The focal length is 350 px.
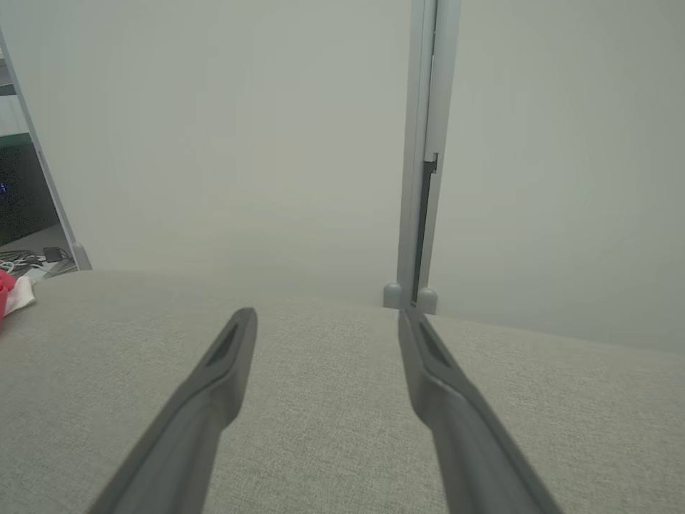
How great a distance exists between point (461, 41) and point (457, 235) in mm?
310

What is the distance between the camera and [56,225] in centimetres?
198.6

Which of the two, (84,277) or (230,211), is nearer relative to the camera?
(84,277)

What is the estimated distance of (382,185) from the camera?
68.7 centimetres

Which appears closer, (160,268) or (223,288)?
(223,288)

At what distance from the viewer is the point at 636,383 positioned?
0.316 metres

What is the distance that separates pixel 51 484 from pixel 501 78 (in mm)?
703

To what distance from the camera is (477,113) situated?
591 millimetres

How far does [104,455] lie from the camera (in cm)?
23.1

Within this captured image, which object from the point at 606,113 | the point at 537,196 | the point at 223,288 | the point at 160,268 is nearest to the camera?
the point at 223,288

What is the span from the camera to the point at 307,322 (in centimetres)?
39.9

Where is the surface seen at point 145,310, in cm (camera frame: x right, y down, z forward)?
(-24.8, 6.7, 42.4)

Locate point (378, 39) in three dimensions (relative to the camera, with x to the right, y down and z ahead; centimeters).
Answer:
(5.7, -35.0, 59.7)

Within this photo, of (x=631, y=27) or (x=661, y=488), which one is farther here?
(x=631, y=27)

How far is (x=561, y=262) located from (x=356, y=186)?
15.36 inches

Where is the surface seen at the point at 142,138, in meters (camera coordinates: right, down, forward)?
(-0.468, -0.278, 0.814)

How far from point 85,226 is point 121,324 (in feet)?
2.650

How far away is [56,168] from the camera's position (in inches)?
37.15

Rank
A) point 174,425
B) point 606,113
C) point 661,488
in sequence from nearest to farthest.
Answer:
1. point 174,425
2. point 661,488
3. point 606,113

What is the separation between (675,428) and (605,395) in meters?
0.049

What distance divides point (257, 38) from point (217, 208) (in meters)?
0.357

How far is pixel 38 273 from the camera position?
127.0 cm

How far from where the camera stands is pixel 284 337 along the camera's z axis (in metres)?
0.365
